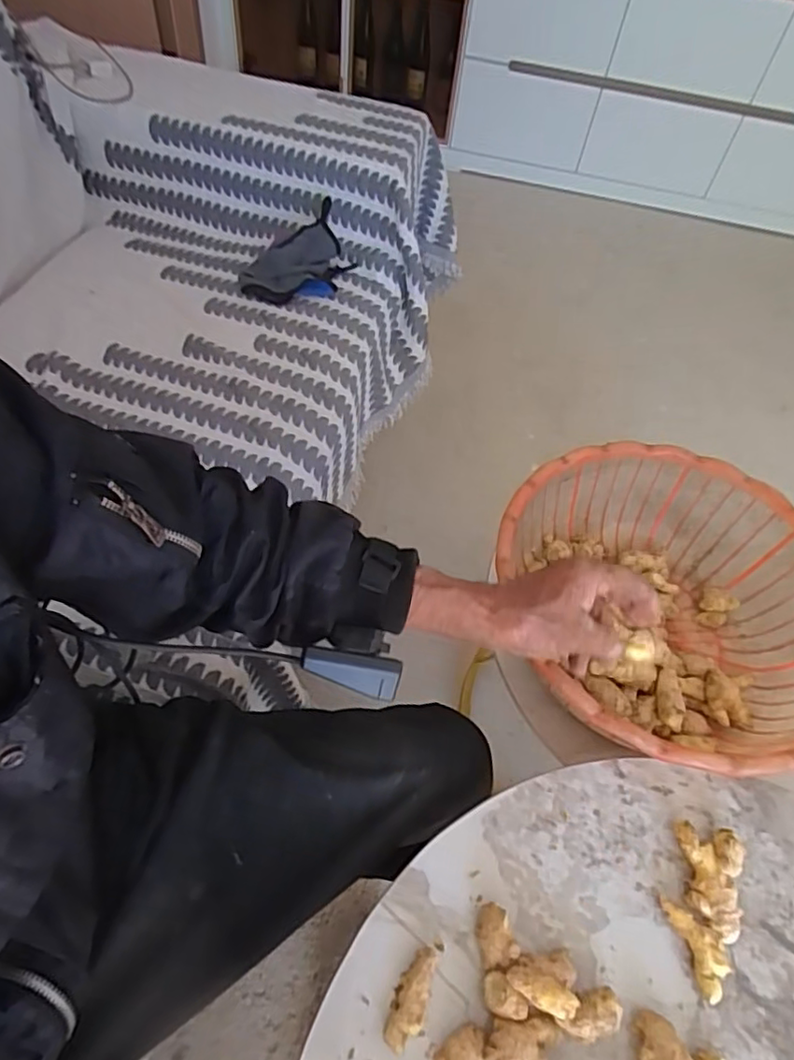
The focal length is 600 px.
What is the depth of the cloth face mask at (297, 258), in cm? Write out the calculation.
Edges: (239, 285), (331, 204)
Real span ≈ 19.1 cm
Span in pixels = √((331 - 239)² + (285 - 204)²) = 123 px
Depth = focal length × real span / span in pixels = 600 × 19.1 / 123 = 93.2 cm
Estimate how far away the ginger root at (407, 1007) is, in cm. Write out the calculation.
Edges: (426, 946), (395, 1054)
Real span ≈ 7.4 cm
Span in pixels = √((426 - 395)² + (1054 - 946)²) = 112 px
Depth = focal length × real span / span in pixels = 600 × 7.4 / 112 = 39.6 cm
